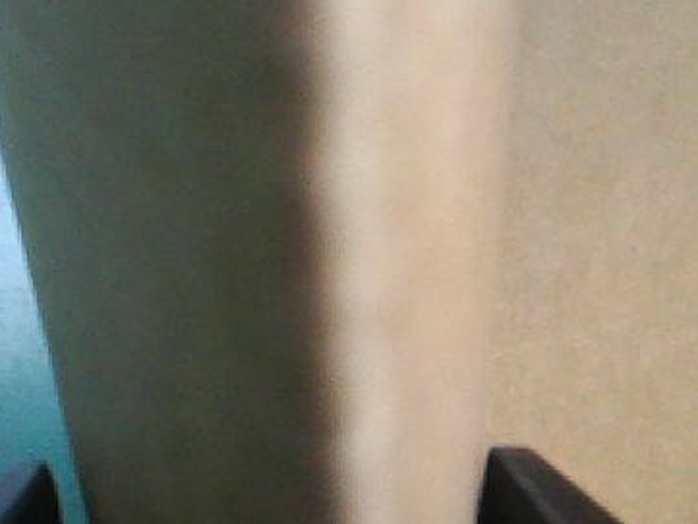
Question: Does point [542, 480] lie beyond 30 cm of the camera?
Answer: No.

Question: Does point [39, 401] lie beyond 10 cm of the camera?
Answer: Yes.

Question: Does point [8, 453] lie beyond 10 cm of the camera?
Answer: Yes.

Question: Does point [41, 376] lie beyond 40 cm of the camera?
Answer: No.

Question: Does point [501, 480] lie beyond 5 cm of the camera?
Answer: Yes.

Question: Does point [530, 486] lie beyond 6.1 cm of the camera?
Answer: Yes.

